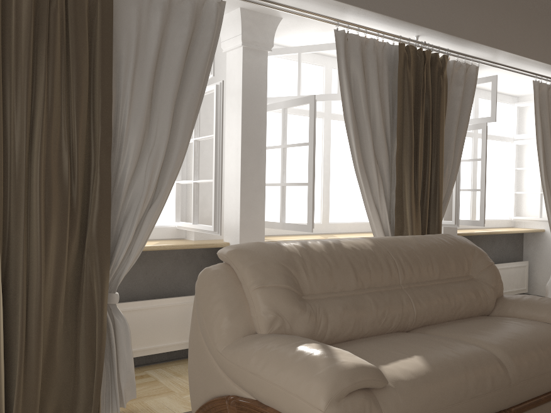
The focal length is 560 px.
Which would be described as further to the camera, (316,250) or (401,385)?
(316,250)

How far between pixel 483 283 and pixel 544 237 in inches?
135

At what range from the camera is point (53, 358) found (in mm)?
2569

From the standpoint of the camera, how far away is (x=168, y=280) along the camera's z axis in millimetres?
3737

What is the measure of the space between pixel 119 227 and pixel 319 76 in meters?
2.49

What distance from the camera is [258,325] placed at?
234cm

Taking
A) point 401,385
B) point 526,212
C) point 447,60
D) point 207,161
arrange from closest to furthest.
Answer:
1. point 401,385
2. point 207,161
3. point 447,60
4. point 526,212

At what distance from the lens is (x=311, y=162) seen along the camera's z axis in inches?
146

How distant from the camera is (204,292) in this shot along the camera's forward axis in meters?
2.50

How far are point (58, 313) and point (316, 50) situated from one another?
8.37ft

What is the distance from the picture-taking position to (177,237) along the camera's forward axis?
3.89m

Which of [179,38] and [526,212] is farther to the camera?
[526,212]

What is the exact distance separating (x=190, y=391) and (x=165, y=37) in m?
1.79

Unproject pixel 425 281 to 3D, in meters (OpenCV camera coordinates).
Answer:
(0.81, 0.40, 3.00)

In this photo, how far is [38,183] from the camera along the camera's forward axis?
2.46 meters

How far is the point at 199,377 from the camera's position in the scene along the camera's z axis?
2.46 m

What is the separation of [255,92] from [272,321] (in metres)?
1.83

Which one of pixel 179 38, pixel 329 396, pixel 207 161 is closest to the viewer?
pixel 329 396

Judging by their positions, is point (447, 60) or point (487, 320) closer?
point (487, 320)

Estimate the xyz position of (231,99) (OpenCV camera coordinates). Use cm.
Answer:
(-30, -71, 372)

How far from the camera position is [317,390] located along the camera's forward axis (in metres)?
1.82

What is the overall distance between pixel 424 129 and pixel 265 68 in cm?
127

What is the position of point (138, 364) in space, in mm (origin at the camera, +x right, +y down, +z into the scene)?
(-892, 1028, 3620)
